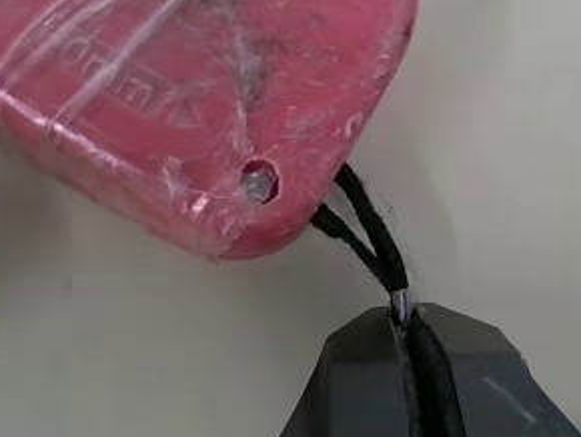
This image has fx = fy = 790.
pixel column 9, row 47 camera distance:
8.0 centimetres
pixel column 269, row 33 camera range:
8.6 centimetres
pixel column 399, row 337 to pixel column 167, row 199 straight line:
3.1 centimetres
measured depth of pixel column 167, row 199:
7.8 centimetres
